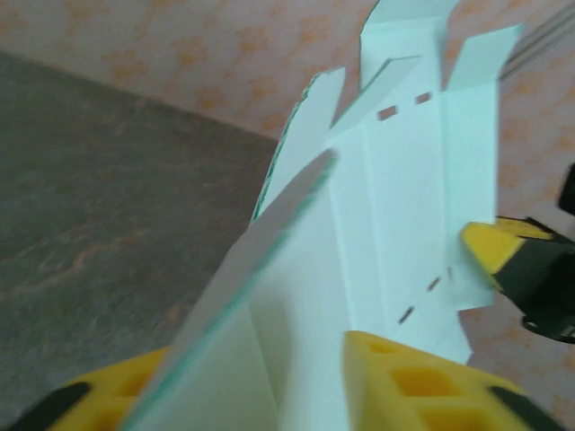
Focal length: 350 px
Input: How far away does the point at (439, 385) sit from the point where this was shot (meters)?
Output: 0.070 m.
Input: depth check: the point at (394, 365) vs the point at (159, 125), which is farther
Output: The point at (159, 125).
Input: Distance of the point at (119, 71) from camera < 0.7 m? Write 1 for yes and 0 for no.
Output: 1
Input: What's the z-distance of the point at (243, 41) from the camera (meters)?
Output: 0.522 m.
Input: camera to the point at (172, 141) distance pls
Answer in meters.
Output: 0.540 m.
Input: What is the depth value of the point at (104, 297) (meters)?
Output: 0.360 m.
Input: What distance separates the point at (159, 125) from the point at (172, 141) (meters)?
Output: 0.032 m.
